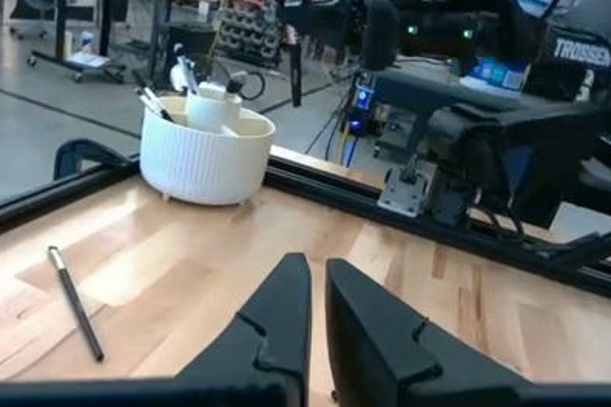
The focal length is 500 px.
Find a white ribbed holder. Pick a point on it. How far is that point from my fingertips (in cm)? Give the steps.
Where the fingertips would meet: at (324, 278), depth ≈ 11.0 cm
White ribbed holder: at (202, 165), depth ≈ 52.6 cm
Ahead = object depth − fingertip depth = 52.6 − 11.0 = 41.6 cm
Right of the fingertips ≈ -8.9 cm
Down from the fingertips ≈ -4.6 cm
Total distance = √(ahead² + right² + down²) = √(41.6² + (-8.9)² + (-4.6)²) = 42.8 cm
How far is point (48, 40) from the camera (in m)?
4.890
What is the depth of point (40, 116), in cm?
319.3
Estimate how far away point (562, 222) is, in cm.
88.5
